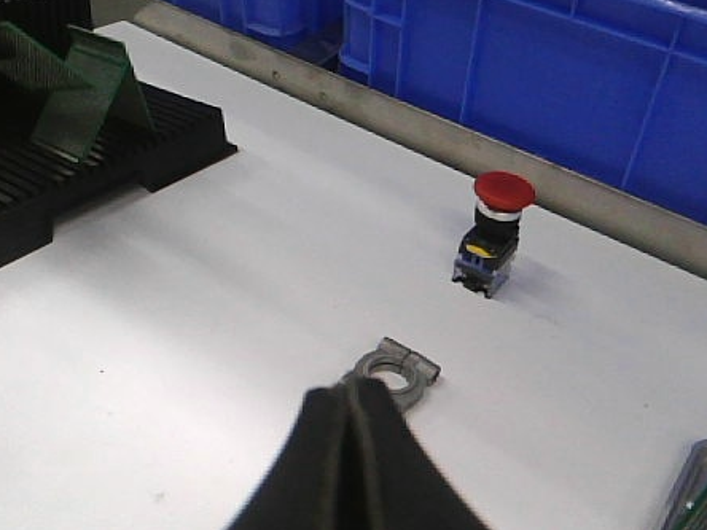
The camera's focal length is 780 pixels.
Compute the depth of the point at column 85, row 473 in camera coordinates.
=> 38.4 centimetres
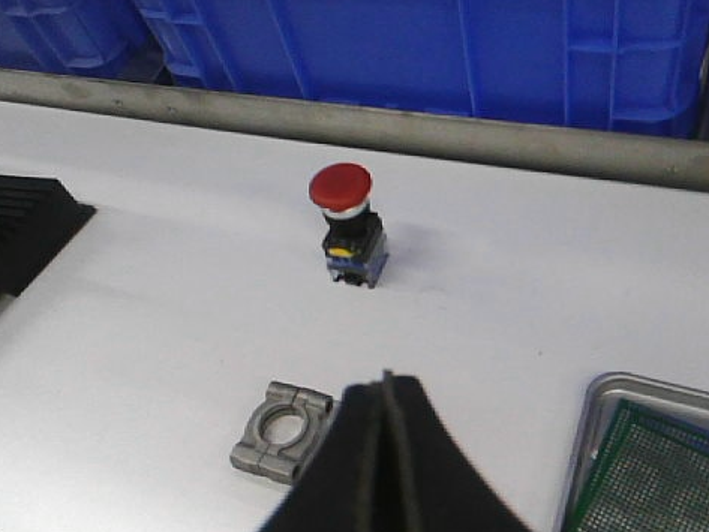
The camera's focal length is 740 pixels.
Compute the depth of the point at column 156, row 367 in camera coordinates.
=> 46.4 centimetres
